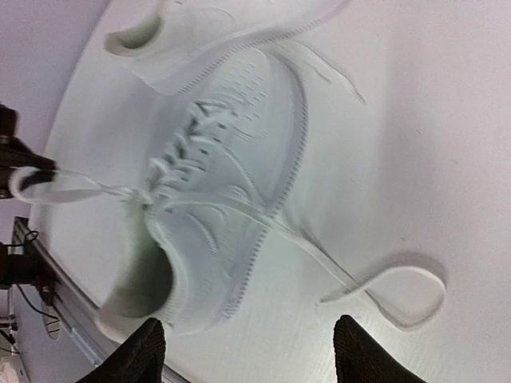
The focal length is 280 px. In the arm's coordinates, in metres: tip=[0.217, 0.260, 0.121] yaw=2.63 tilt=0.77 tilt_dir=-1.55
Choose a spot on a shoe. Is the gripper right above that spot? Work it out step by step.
Shoe: at (176, 47)
Spot straight below the gripper: (325, 279)
Gap right in the picture ≈ -0.129 m
Gap up in the picture ≈ 0.235 m
Picture right, in the arm's axes = (cos(yaw), sin(yaw)) = (cos(2.63), sin(2.63)) = (-0.872, 0.490)
Picture up, in the arm's axes = (-sin(yaw), cos(yaw)) = (-0.490, -0.872)
Move = gap right × picture right + gap up × picture up = -0.129 × (-0.872, 0.490) + 0.235 × (-0.490, -0.872) = (-0.003, -0.268) m
Target = tip + move = (0.217, 0.260) + (-0.003, -0.268) = (0.214, -0.008) m
Length of the move = √((-0.003)² + (-0.268)²) = 0.268 m
Lined up (within 0.02 m)? 0.268 ≥ 0.02, so no
